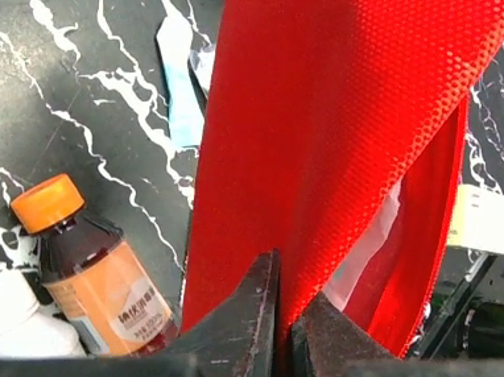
Does dragging the brown bottle at [95, 277] rightward take it away from the middle of the image?
No.

If the orange cap at [52, 201] swapped spots with whatever lies at the centre of the frame, would the centre item head right or left?
Left.

If this image were split down the middle into two tiles, which tile would hold the brown bottle at [95, 277], left or right?
Left.

